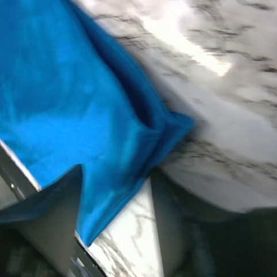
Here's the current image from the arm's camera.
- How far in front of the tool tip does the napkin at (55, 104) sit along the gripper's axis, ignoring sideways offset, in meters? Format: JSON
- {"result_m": 0.066}
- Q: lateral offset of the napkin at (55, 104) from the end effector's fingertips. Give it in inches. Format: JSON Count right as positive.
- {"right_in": -2.1}
